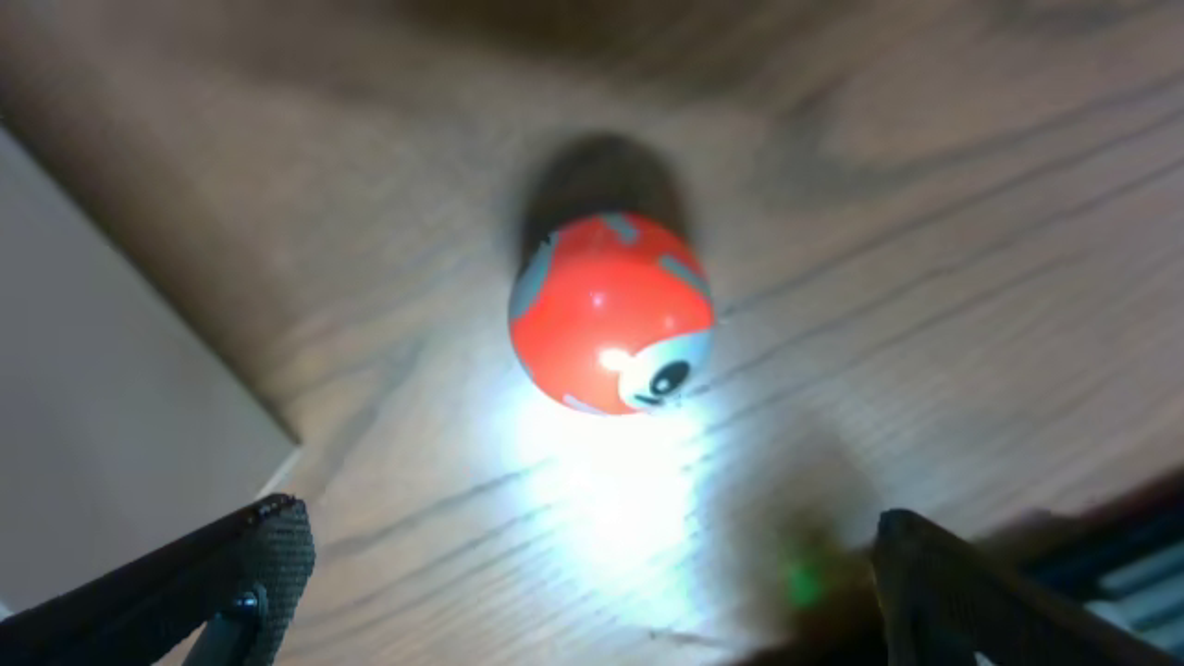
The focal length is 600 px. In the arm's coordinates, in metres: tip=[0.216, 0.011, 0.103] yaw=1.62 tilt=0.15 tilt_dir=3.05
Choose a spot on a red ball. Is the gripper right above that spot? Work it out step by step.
Red ball: pixel (611, 309)
Spot straight below the gripper: (582, 387)
Offset right in the image ≈ 0.007 m
Offset up in the image ≈ 0.023 m
Image right, in the arm's axes = (cos(yaw), sin(yaw)) = (cos(1.62), sin(1.62)) = (-0.049, 0.999)
Image up, in the arm's axes = (-sin(yaw), cos(yaw)) = (-0.999, -0.049)
Move = offset right × image right + offset up × image up = 0.007 × (-0.049, 0.999) + 0.023 × (-0.999, -0.049) = (-0.023, 0.006) m
Target = tip + move = (0.216, 0.011) + (-0.023, 0.006) = (0.193, 0.017) m
Distance to move = √((-0.023)² + 0.006²) = 0.024 m
Lined up (within 0.02 m)? 0.024 ≥ 0.02, so no
